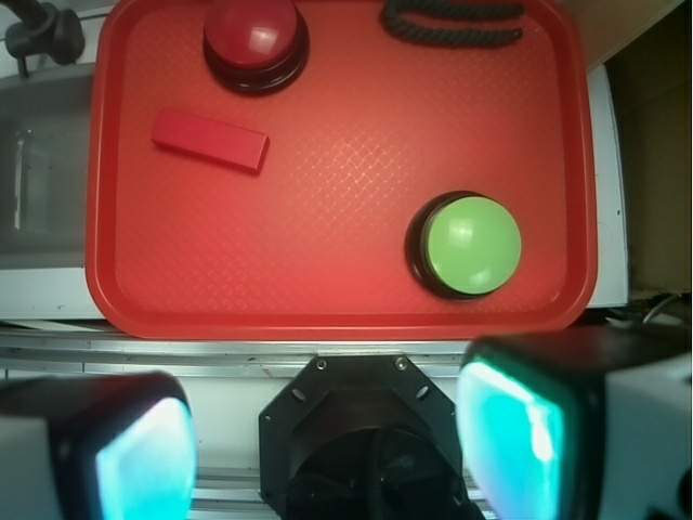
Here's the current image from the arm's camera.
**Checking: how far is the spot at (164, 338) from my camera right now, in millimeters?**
Close to 274 millimeters.

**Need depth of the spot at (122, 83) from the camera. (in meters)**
0.292 meters from the camera.

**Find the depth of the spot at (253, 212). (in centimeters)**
The spot at (253, 212) sits about 29.1 centimeters away.

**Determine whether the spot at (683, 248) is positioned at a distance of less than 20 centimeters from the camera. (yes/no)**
No.

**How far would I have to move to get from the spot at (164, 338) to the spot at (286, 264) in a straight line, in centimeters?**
About 11.1 centimeters apart.

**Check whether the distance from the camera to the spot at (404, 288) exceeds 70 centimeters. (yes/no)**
No.

